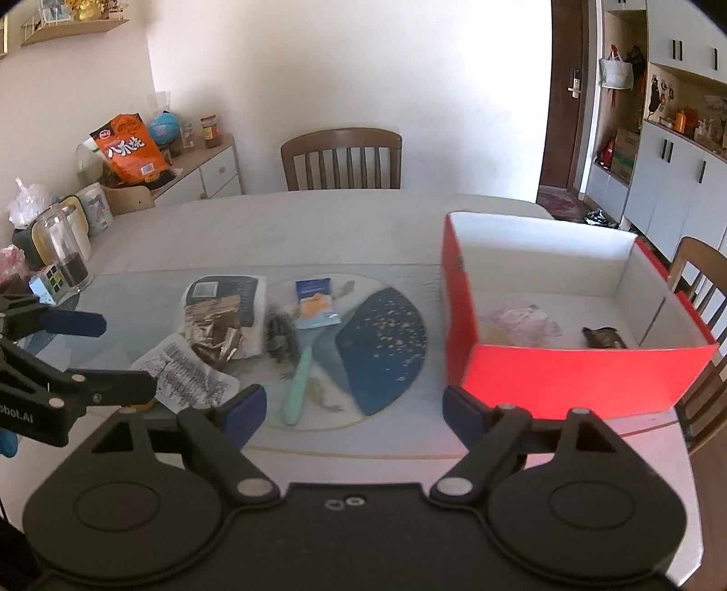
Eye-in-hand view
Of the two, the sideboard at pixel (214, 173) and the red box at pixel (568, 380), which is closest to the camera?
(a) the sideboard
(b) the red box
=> (b) the red box
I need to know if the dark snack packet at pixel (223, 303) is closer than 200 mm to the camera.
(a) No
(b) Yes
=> (a) No
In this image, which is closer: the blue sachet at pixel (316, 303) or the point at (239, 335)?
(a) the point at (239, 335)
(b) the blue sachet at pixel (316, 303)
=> (a) the point at (239, 335)
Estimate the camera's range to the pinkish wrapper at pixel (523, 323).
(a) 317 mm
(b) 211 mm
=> (a) 317 mm
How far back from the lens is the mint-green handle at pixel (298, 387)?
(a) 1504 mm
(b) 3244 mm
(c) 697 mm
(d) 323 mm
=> (d) 323 mm
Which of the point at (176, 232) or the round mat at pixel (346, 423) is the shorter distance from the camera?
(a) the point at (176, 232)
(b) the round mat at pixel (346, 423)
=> (b) the round mat at pixel (346, 423)
